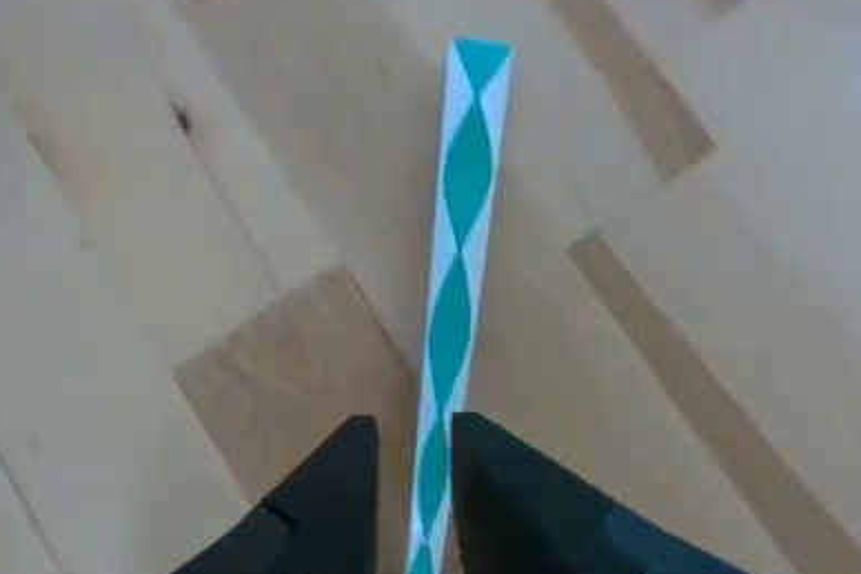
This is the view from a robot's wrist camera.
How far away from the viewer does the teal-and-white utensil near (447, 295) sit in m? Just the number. 0.158
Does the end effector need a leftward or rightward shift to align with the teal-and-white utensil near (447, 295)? right
